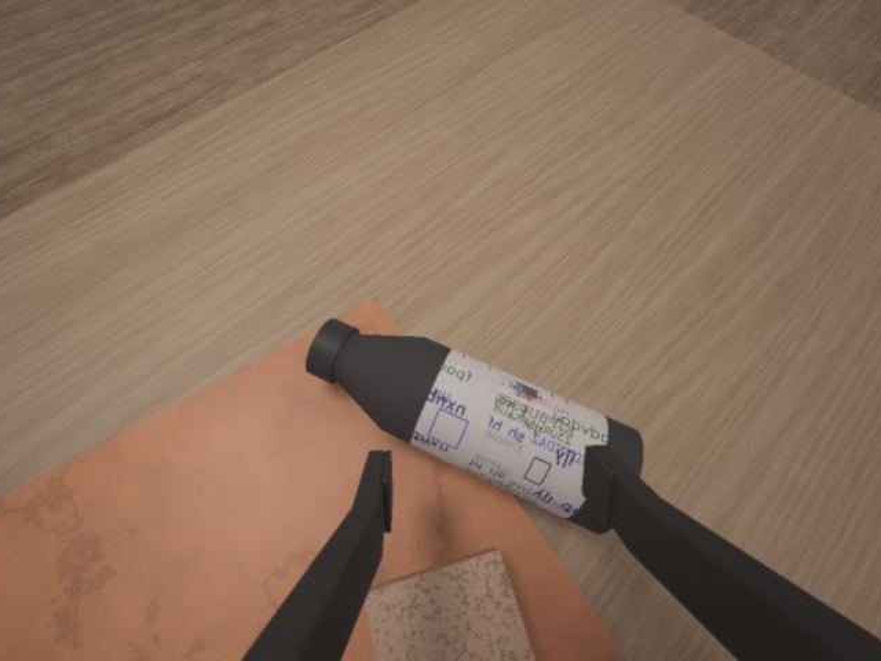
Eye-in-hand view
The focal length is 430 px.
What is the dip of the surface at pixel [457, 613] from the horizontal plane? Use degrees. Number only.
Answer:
0
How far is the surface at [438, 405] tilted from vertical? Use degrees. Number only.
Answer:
68
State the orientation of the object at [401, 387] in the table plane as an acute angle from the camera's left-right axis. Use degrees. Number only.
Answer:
23
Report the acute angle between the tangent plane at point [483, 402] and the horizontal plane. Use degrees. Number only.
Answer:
1
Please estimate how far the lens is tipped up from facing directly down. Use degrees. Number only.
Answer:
25
